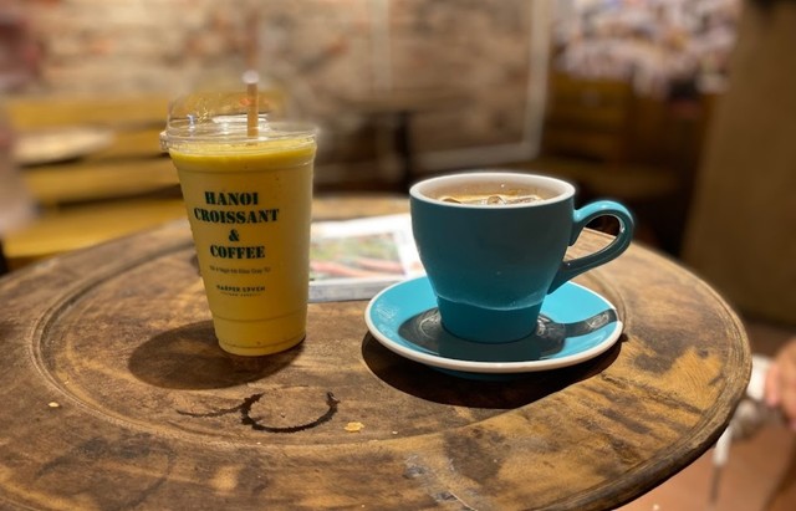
Q1. what depth is the teal ceramic cup near (501,248) at
A rough figure will do. Reply in plain English.
A1. From the viewpoint of this photo, the teal ceramic cup near (501,248) is 60 centimetres away.

Q2. Check whether the distance from the camera to the drinking straw near (251,102) is below 99 centimetres.
A2. Yes.

Q3. Depth estimate for the clear plastic dome lid near (228,121), please. A rough figure will do. Reply in plain English.
A3. From the lens, the clear plastic dome lid near (228,121) is about 64 centimetres away.

